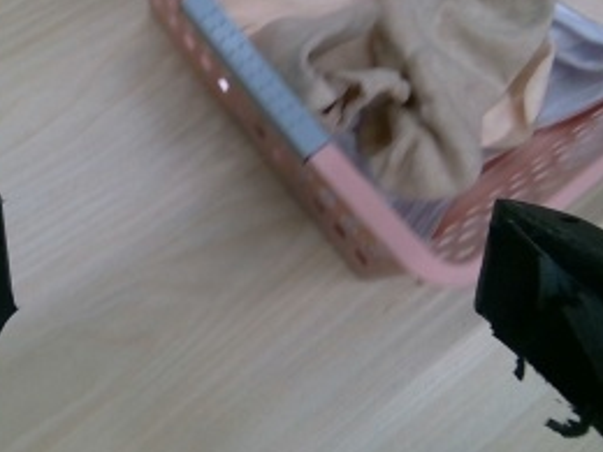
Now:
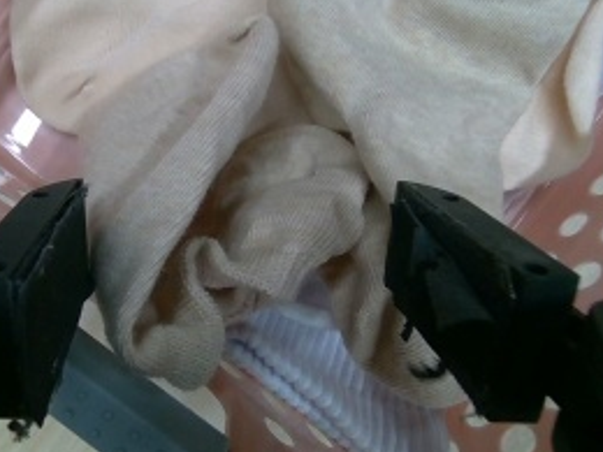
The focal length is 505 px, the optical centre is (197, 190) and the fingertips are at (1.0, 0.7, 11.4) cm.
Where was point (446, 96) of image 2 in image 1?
[460, 70]
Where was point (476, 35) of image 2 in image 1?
[480, 49]
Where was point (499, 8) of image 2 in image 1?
[495, 36]
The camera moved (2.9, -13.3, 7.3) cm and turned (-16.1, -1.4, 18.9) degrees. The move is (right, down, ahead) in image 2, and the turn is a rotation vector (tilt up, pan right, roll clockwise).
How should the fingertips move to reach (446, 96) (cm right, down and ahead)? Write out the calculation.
Match in image 1: (460, 70)
Lens distortion: small
With the camera's turn undone = (460, 70) rotated by (16.1, 1.4, -18.9) degrees = (428, -195)
Shift in y = -195 - 96 = -291 px
Pixels from centre = -195 - 190 = -385 px
Depth = (focal length * move down - pixels from centre * move ahead) / shift = (505 * (-13.3) - (-385) * 7.3) / (-291) = (-6716.5 - (-2810.5)) / (-291) = -3906 / (-291) = 13.4 cm
Right of the camera = (x - centre x) * depth / focal length = (446 - 197) * 13.4 / 505 = 6.6 cm
Down from the camera = (y - centre y) * depth / focal length = (96 - 190) * 13.4 / 505 = -2.5 cm
Offset = (right, down, depth) - fingertips = (6.6, -2.5, 13.4) - (1.0, 0.7, 11.4) = (5.6, -3.2, 2.0) cm
Is that point where the fingertips would close? no
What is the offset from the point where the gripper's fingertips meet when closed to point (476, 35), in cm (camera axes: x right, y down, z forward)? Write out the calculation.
Match in image 1: (480, 49)
Lens distortion: small
With the camera's turn undone = (480, 49) rotated by (16.1, 1.4, -18.9) degrees = (446, -231)
Shift in y = -231 - 35 = -266 px
Pixels from centre = -231 - 190 = -421 px
Depth = (focal length * move down - pixels from centre * move ahead) / shift = (505 * (-13.3) - (-421) * 7.3) / (-266) = (-6716.5 - (-3073.3)) / (-266) = -3643.2 / (-266) = 13.7 cm
Right of the camera = (x - centre x) * depth / focal length = (476 - 197) * 13.7 / 505 = 7.6 cm
Down from the camera = (y - centre y) * depth / focal length = (35 - 190) * 13.7 / 505 = -4.2 cm
Offset = (right, down, depth) - fingertips = (7.6, -4.2, 13.7) - (1.0, 0.7, 11.4) = (6.6, -4.9, 2.3) cm
Is that point where the fingertips would close? no
